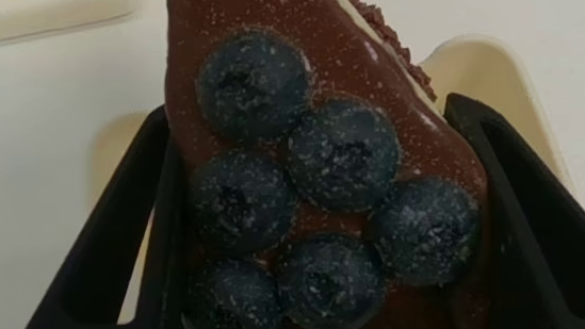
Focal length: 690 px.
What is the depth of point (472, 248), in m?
0.11
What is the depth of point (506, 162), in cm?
11.7
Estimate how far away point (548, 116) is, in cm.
30.9
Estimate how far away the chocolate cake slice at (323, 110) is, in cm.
11.5
